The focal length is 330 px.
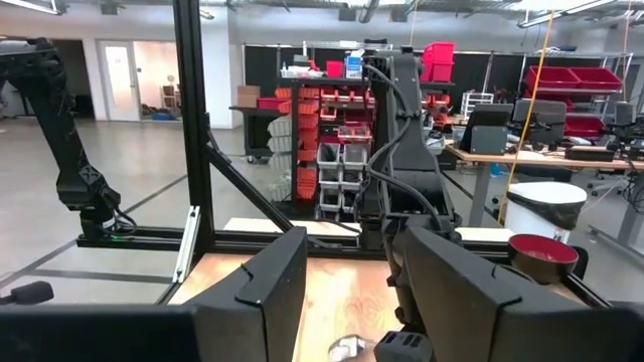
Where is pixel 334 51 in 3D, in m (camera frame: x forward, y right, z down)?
(3.893, 0.135, -1.572)

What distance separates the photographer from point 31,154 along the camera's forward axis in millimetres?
4424

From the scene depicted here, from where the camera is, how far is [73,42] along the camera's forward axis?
190.10 inches

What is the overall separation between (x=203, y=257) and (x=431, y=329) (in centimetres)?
66.5

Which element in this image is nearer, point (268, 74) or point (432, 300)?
point (432, 300)

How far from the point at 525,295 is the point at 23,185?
4.742 m

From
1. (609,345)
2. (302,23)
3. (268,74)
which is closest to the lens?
(609,345)

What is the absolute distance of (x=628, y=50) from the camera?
419.7 cm

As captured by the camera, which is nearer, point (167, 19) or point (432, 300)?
point (432, 300)

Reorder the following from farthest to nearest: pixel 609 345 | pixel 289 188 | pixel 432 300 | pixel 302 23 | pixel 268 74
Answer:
pixel 302 23
pixel 268 74
pixel 289 188
pixel 432 300
pixel 609 345

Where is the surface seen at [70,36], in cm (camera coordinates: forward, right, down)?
(478.4, -376.2, -217.5)

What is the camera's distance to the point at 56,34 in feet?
15.646

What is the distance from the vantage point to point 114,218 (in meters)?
0.722

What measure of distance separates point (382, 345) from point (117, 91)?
5914 mm

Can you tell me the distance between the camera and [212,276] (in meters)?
0.618

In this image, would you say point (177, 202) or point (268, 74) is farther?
point (268, 74)

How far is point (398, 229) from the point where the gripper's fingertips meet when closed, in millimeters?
265

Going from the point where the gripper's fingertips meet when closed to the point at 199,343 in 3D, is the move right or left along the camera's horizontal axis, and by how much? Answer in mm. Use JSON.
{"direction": "left", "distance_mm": 24}

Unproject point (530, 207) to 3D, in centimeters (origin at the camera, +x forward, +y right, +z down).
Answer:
(196.2, 126.4, 15.3)

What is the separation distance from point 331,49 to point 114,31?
342.3 centimetres

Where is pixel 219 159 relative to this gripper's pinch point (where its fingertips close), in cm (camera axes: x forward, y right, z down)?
(53.3, -21.5, -6.4)

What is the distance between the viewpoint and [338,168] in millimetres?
2259

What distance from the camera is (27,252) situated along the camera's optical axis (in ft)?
7.343

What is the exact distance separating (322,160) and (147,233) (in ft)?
5.406

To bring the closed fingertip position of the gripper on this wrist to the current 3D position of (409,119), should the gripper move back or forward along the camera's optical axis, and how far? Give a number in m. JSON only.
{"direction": "forward", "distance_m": 0.312}

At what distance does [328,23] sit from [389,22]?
0.876 m

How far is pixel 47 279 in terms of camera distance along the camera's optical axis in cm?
198.4
